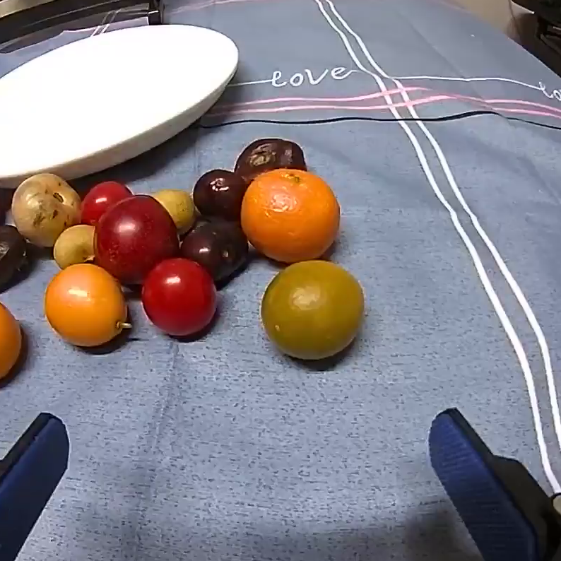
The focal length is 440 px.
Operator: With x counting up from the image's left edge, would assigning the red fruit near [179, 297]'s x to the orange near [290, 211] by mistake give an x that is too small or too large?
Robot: too small
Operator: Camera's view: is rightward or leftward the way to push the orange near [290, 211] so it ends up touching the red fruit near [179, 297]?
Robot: leftward
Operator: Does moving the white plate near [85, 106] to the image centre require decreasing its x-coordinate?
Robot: no
